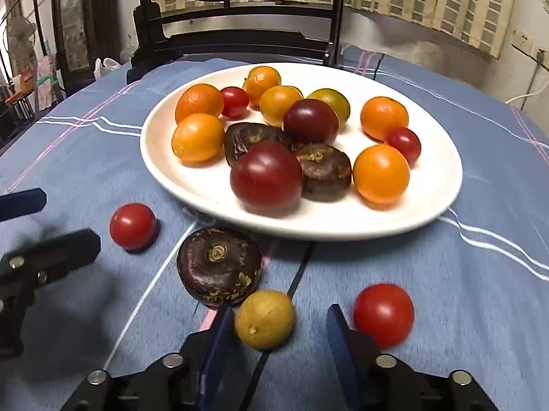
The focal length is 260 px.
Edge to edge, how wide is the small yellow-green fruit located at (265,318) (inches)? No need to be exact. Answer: 1 inch
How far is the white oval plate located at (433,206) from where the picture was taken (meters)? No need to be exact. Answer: 0.13 meters
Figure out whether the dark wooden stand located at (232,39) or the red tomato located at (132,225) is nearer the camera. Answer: the red tomato
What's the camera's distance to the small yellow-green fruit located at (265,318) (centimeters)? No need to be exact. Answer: 11 centimeters
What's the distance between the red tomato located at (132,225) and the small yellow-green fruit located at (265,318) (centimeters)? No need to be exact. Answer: 9 centimeters
